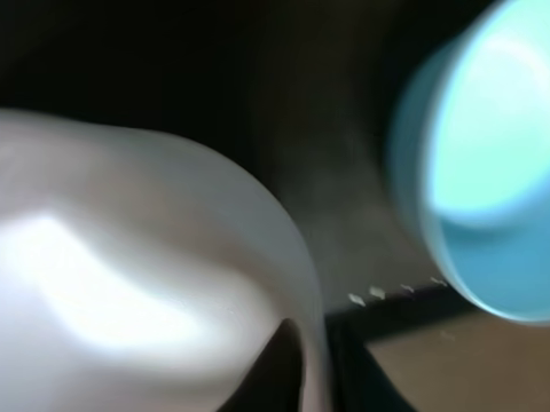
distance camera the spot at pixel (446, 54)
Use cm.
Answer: 13.7
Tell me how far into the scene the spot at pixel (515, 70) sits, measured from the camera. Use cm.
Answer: 14.2
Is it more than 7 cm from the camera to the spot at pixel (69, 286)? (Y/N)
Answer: Y.
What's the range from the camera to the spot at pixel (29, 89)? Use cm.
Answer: 12.0
